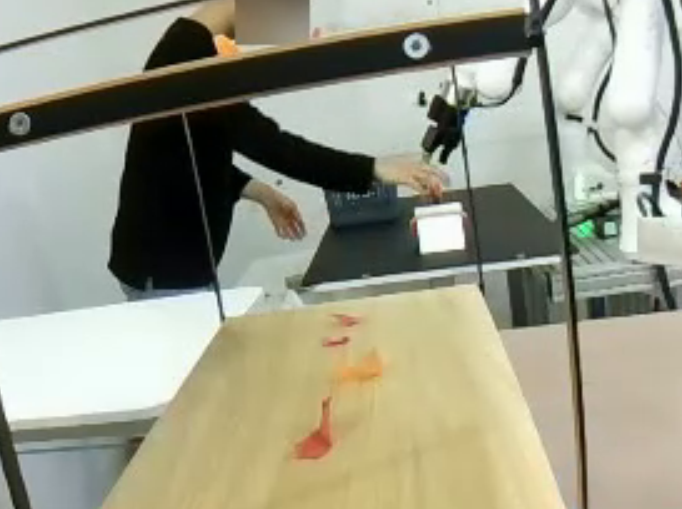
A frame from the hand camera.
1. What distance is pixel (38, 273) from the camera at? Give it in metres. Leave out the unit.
2.540
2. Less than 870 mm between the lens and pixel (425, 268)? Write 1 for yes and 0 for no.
0
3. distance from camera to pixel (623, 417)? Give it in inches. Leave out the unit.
31.3
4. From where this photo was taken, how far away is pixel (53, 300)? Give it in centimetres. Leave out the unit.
261.7
